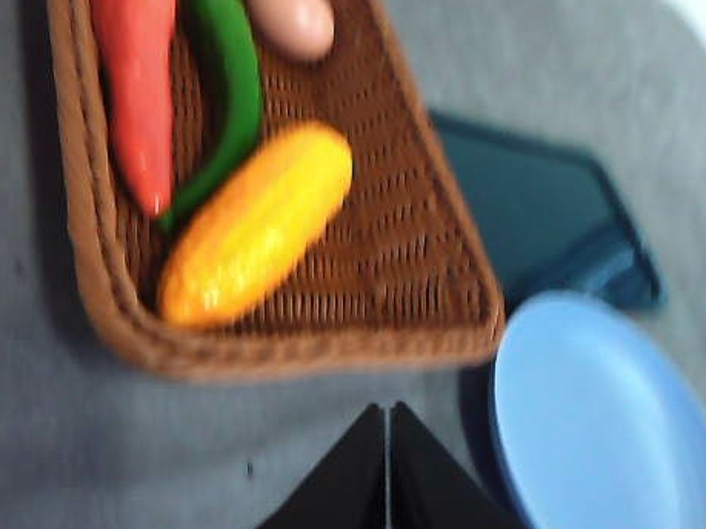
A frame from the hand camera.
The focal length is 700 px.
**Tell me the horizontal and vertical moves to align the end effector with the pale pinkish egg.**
5.9 cm left and 6.0 cm up

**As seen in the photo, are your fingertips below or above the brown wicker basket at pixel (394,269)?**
below

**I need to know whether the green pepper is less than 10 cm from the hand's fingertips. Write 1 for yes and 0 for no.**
0

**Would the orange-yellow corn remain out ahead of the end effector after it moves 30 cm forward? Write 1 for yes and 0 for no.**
0

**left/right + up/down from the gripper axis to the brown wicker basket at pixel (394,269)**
0.2 cm right and 6.7 cm down

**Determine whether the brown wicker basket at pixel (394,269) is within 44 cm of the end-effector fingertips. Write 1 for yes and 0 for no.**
1

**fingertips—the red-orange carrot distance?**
around 25.8 cm

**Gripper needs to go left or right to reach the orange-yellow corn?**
left

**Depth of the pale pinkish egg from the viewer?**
around 41.4 cm

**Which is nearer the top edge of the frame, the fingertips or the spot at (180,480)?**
the fingertips

